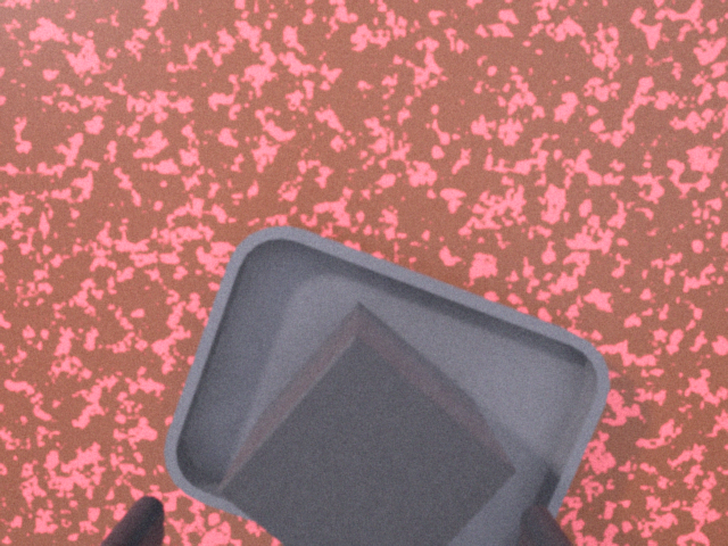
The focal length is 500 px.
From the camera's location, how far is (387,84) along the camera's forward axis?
0.175 metres

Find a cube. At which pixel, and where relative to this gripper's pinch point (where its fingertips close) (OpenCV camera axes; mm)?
(366, 448), offset (6, -15, 10)

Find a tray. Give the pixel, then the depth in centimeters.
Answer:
(464, 344), 18.0 centimeters

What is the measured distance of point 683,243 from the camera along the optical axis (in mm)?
179

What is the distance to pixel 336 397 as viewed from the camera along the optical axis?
0.412ft

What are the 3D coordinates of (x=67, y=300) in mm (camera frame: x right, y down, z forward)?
(-109, 10, 183)

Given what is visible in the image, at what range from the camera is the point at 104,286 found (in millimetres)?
182

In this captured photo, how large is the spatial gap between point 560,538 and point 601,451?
0.096 meters

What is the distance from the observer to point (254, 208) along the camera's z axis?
17.9 centimetres

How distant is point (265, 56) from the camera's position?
17.4 cm

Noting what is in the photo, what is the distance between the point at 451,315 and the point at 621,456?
8.5cm

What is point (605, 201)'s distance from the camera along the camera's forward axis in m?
0.178

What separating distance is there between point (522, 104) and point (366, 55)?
2.26 inches

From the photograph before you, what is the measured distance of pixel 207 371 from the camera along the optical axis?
0.180 metres

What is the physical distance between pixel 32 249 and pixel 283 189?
95 mm

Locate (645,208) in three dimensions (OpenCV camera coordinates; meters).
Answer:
(0.101, -0.023, 0.178)
